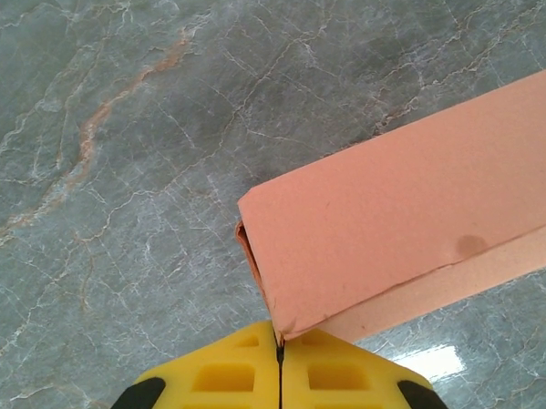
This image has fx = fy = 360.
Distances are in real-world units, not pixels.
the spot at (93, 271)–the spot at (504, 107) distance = 19.7 cm
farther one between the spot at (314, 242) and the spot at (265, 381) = The spot at (314, 242)
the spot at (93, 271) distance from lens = 19.2 cm
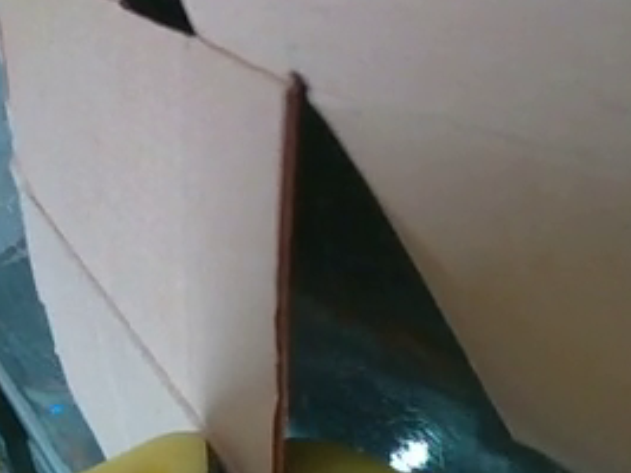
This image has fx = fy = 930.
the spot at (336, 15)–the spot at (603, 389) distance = 3.8 cm
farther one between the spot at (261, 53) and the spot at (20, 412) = The spot at (20, 412)
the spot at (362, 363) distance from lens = 10.8 cm
